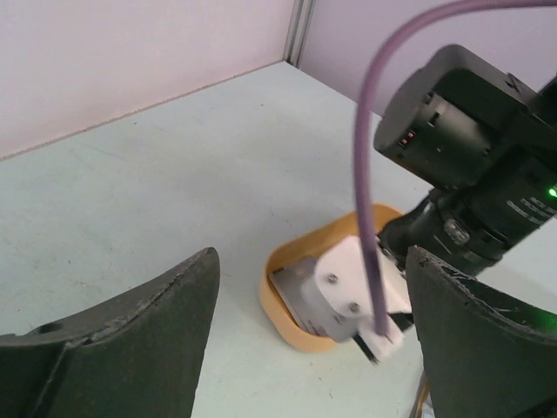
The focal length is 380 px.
(1) Does reaching the tray at (281, 309) mean moving the hand left or right?
A. left
B. right
Solution: A. left
(2) Along the gripper's pointing direction, would the tray at (281, 309) lie beyond a 40 mm advance?
A. Yes
B. No
Solution: A. Yes
